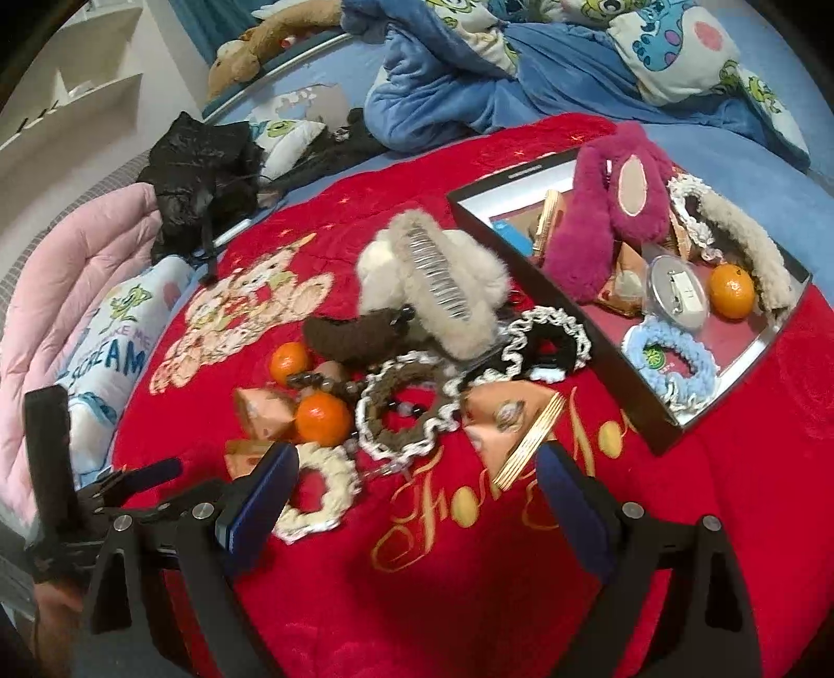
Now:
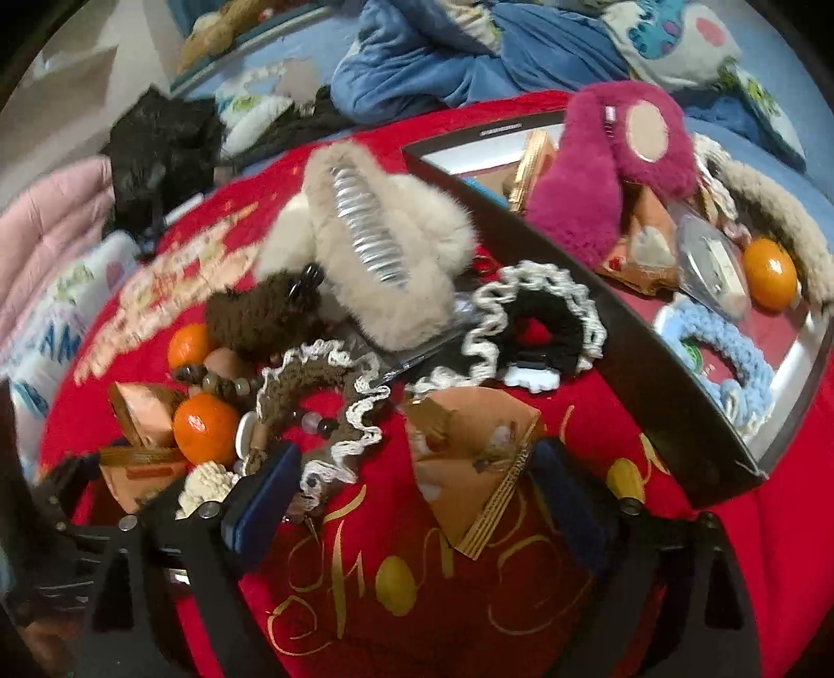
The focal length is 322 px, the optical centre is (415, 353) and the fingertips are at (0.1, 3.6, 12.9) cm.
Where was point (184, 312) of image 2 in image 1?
[268, 331]
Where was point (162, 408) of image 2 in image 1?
[283, 405]
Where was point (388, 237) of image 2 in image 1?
[454, 285]
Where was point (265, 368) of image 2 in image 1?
[369, 374]
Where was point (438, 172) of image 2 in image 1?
[478, 221]
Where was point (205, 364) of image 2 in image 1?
[319, 372]
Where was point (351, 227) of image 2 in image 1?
[427, 277]
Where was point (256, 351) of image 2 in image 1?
[360, 361]
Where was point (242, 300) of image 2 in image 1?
[347, 326]
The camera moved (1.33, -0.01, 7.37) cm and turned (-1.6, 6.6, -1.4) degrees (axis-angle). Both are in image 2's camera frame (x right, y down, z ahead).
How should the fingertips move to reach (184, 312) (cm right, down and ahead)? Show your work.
Match in image 1: (268, 331)
Lens distortion: too large to triangulate
Depth ≈ 24.4 cm
Right of the camera ≈ -21.8 cm
Down from the camera ≈ -3.9 cm
From the fingertips = (right, down, depth) - fingertips = (-21.8, -3.9, 24.4) - (0.1, 3.6, 12.9) = (-21.9, -7.5, 11.5) cm
Between the fingers? no
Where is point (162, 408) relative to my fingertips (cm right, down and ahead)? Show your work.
Match in image 1: (283, 405)
Lens distortion: too large to triangulate
Depth ≈ 12.9 cm
Right of the camera ≈ -13.4 cm
Down from the camera ≈ 2.9 cm
From the fingertips = (right, down, depth) - fingertips = (-13.4, 2.9, 12.9) - (0.1, 3.6, 12.9) = (-13.5, -0.7, 0.0) cm
Between the fingers? no
